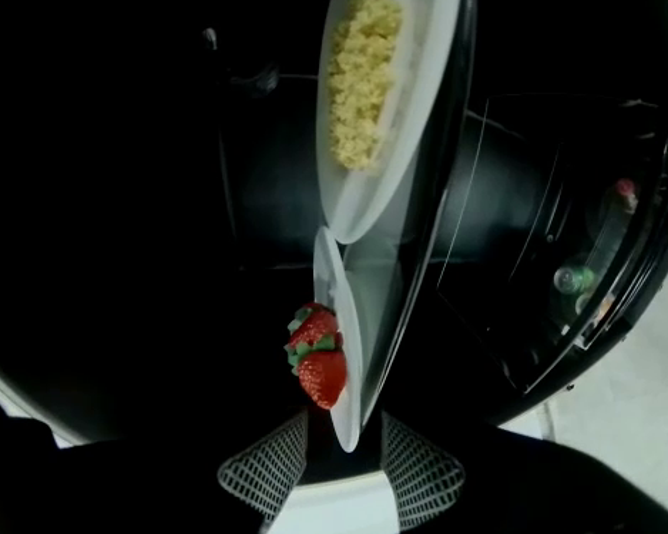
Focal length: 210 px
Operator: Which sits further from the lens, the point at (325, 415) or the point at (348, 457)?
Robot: the point at (325, 415)
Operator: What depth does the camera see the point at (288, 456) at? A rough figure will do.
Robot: around 7 centimeters
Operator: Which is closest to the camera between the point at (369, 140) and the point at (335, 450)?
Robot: the point at (369, 140)
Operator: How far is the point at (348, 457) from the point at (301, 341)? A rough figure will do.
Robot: around 11 centimeters
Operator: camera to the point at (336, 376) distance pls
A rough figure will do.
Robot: around 11 centimeters
